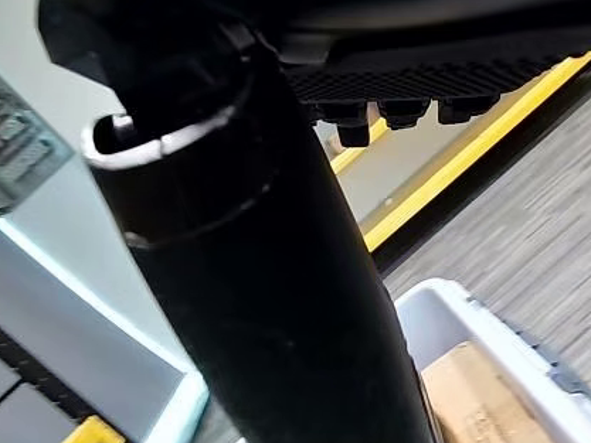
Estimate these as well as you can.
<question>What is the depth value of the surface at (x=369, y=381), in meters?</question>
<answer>Approximately 0.066 meters.</answer>
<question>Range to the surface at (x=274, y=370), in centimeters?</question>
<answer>The surface at (x=274, y=370) sits about 6.2 centimeters away.</answer>
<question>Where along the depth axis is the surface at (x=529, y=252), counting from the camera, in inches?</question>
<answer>48.3 inches, roughly.</answer>
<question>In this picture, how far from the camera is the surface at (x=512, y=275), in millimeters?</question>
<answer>Somewhere near 1210 millimeters.</answer>
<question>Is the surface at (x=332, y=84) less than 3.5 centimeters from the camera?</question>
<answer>No</answer>
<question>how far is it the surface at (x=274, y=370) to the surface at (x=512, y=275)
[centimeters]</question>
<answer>About 132.9 centimeters apart.</answer>
